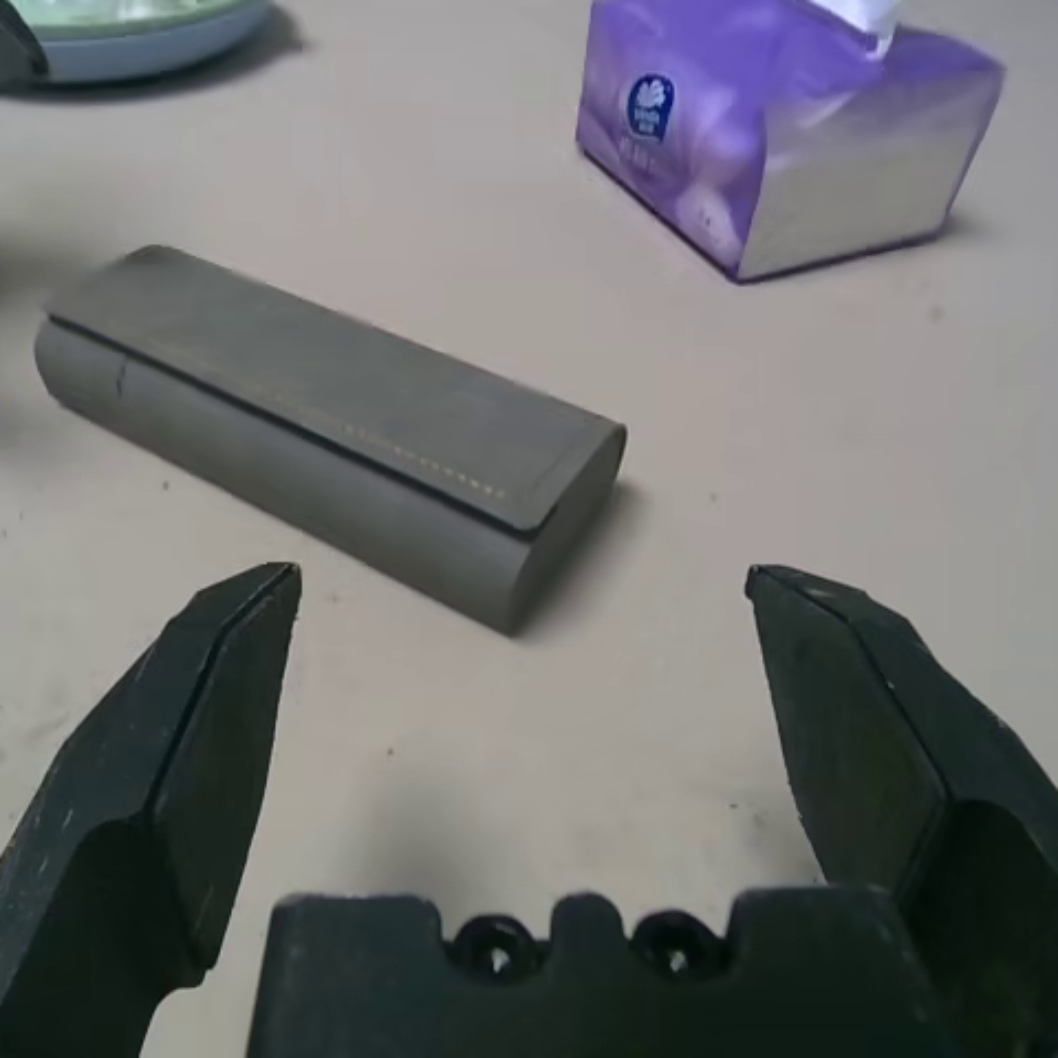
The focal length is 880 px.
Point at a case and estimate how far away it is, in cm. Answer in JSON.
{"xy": [333, 430], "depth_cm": 20.5}
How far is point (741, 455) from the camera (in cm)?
24.6
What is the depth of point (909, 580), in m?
0.215
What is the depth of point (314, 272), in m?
0.304
